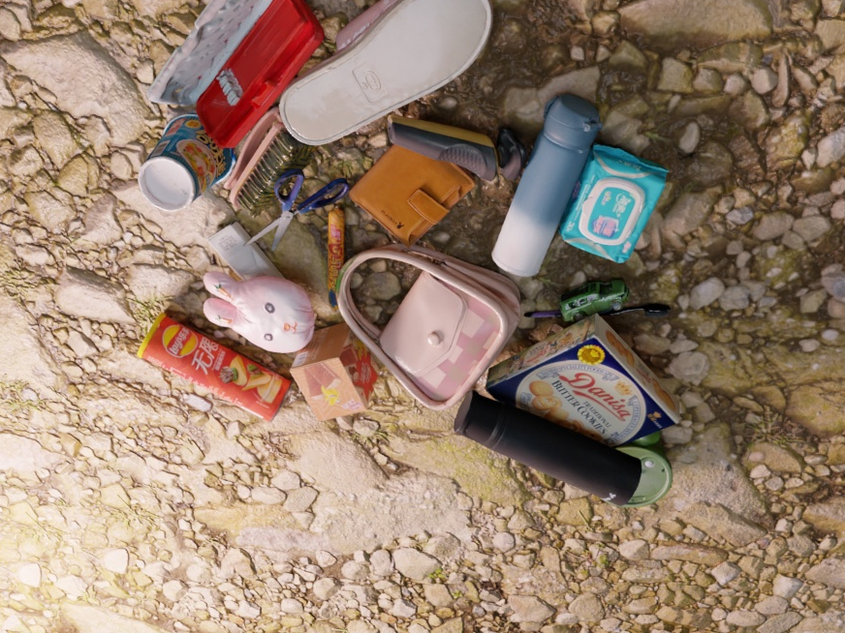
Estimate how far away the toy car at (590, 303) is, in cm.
113.6
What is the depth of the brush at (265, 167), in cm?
109.9
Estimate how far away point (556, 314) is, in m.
1.158
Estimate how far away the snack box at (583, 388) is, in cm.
116.1
